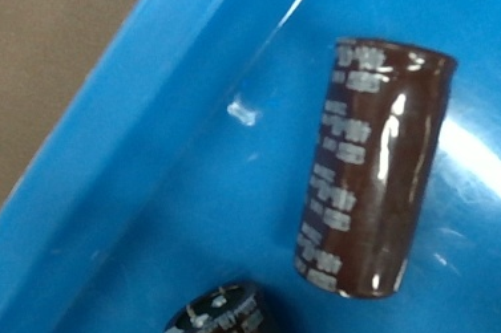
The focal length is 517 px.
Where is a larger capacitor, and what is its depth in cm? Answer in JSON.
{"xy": [373, 170], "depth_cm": 12.3}
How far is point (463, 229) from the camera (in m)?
0.154
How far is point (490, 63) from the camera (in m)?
0.141
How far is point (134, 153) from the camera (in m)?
0.126
